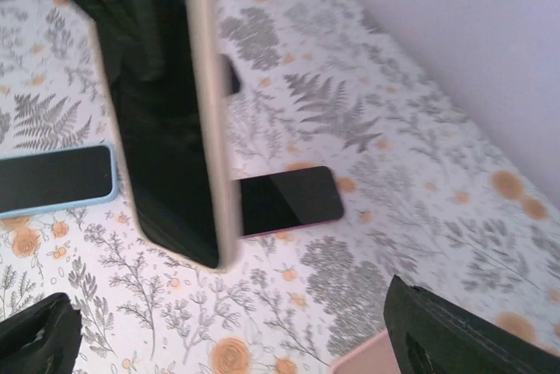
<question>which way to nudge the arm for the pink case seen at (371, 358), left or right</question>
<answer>right</answer>
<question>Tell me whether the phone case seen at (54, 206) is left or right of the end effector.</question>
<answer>left</answer>
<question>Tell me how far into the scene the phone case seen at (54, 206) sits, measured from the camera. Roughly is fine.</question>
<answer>~378 mm</answer>
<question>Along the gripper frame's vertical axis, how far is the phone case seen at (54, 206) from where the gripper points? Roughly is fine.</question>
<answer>down: 108 mm</answer>
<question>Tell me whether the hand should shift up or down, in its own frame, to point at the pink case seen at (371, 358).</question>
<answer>down</answer>
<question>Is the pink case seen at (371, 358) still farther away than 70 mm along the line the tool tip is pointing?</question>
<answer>yes</answer>
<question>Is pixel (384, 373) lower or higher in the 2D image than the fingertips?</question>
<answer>lower</answer>
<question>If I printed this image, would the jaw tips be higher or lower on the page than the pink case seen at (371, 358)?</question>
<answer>higher</answer>
